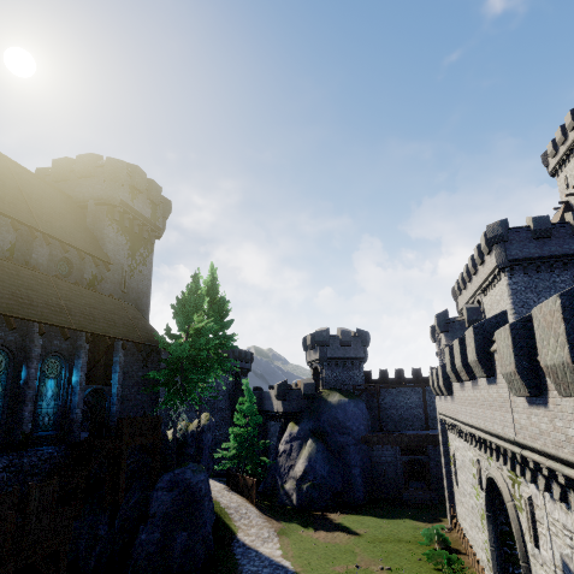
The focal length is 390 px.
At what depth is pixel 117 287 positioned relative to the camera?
30.4 m

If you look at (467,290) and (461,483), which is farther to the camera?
(467,290)

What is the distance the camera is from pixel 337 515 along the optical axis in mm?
31161

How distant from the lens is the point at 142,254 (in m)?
33.9

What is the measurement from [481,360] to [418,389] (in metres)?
33.7

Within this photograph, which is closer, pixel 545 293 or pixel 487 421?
pixel 487 421

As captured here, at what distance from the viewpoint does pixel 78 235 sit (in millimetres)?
27722

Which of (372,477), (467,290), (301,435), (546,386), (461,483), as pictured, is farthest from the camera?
(467,290)

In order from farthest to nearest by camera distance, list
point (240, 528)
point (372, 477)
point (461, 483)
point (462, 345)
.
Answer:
point (372, 477)
point (240, 528)
point (461, 483)
point (462, 345)

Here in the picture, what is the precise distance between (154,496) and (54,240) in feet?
54.5

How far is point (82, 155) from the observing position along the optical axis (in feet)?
103

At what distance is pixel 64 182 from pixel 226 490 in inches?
1160

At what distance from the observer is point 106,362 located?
78.7 ft

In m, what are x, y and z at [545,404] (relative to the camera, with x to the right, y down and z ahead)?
(6.09, 2.78, 8.50)

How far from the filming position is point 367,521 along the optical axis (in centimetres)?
2913

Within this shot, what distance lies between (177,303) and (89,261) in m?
6.68

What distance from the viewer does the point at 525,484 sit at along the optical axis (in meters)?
11.6

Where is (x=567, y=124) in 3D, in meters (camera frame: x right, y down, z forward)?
(30.83, -17.69, 41.08)

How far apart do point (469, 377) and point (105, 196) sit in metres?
27.8

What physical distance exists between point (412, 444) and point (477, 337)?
2750cm

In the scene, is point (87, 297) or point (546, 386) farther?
point (87, 297)

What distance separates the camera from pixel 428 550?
2152 cm

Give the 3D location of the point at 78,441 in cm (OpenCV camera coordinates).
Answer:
(-1089, 820, 2074)
